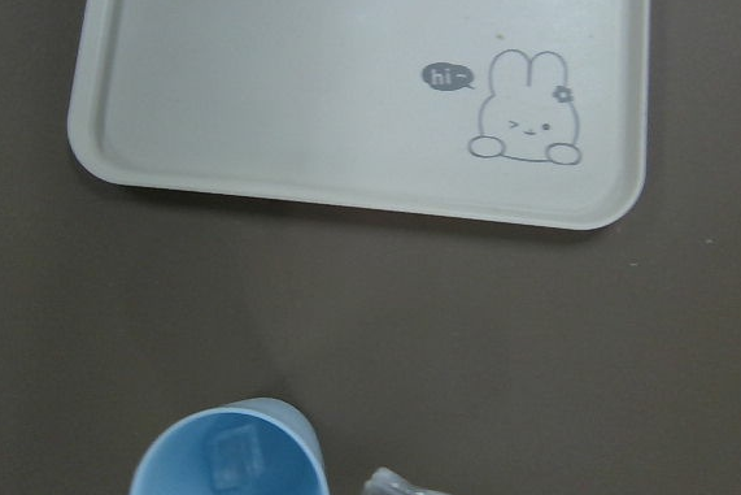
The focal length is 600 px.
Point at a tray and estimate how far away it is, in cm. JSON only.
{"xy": [358, 59], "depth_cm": 33.7}
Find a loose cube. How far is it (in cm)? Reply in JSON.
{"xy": [236, 459], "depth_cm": 30.3}
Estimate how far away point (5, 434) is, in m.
0.32
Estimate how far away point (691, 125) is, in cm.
32.7
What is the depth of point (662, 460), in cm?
30.4
